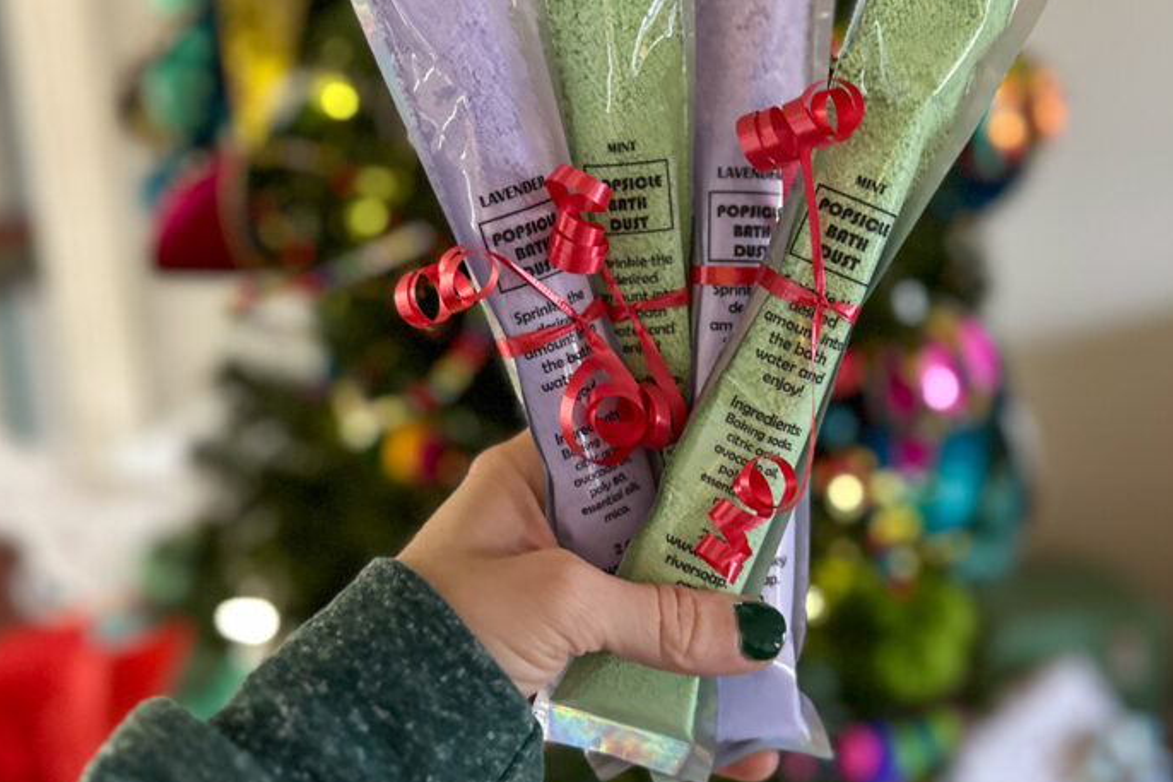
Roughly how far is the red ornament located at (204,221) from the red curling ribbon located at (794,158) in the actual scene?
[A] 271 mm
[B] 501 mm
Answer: B
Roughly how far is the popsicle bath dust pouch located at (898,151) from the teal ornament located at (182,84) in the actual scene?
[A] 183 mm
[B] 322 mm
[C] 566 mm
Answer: C
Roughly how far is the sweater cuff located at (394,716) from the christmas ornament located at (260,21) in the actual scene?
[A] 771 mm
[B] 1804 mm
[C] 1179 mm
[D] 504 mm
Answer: D
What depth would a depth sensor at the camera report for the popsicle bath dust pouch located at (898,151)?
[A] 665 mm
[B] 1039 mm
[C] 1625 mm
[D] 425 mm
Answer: D
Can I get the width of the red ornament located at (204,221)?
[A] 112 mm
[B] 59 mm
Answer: B
